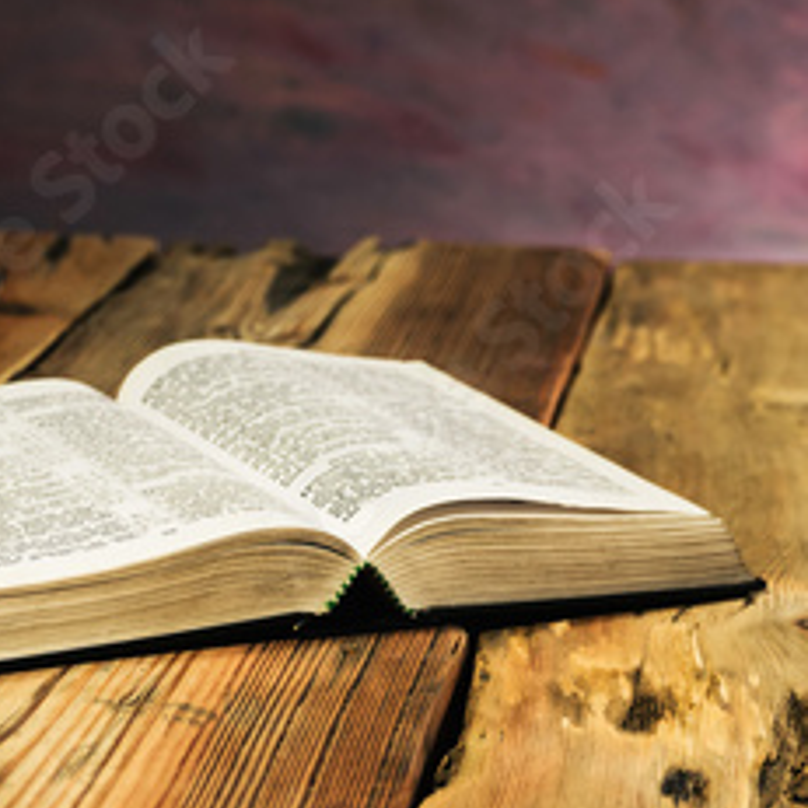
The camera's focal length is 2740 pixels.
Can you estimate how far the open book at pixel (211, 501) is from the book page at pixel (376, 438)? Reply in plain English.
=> About 73 millimetres, straight-line.
